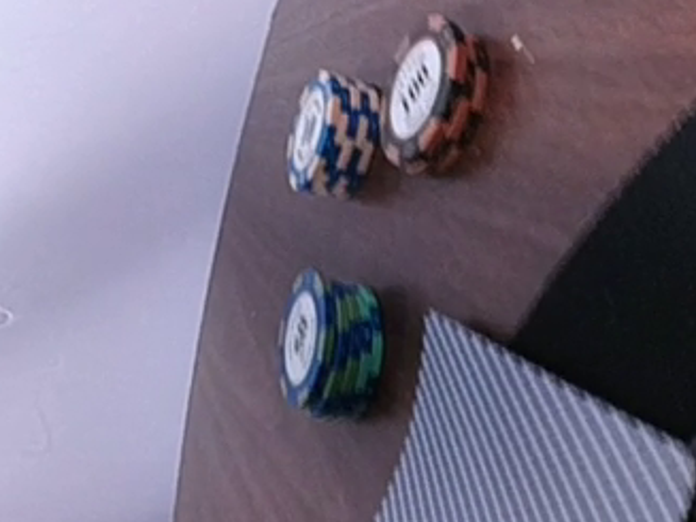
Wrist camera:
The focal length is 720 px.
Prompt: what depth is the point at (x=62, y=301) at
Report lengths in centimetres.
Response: About 47.0 cm

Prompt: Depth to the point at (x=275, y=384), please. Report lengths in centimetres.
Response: About 28.5 cm

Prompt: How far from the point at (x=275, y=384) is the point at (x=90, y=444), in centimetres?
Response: About 28.5 cm

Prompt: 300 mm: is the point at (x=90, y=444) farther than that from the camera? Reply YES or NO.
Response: YES

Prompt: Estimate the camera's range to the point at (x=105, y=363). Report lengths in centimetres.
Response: About 48.9 cm

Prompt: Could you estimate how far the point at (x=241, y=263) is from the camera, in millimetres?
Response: About 364 mm

